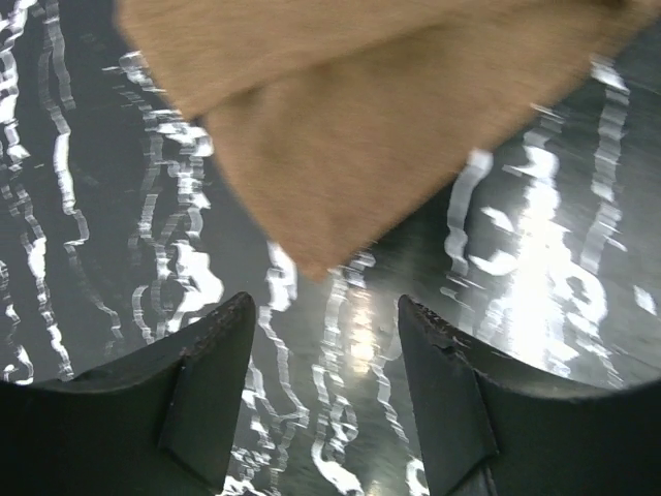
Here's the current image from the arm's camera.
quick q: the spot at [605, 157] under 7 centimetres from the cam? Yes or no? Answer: No.
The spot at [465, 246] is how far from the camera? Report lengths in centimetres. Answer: 18.8 centimetres.
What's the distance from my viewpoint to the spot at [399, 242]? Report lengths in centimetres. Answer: 19.7 centimetres.
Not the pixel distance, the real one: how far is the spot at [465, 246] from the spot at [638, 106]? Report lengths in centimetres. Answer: 8.6 centimetres.
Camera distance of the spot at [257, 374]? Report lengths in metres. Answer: 0.235 metres.
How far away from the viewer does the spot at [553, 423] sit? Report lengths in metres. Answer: 0.048 metres.
